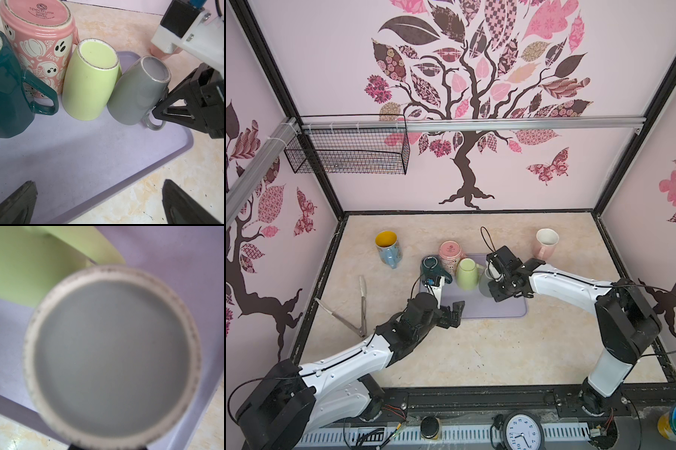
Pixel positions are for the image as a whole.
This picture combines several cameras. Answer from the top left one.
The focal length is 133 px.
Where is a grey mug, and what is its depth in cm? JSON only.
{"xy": [137, 90], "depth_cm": 19.8}
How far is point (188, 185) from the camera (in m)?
0.24
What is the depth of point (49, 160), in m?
0.19
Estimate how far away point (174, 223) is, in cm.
7.9
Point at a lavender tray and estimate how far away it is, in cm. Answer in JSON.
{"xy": [70, 154], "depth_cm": 20.2}
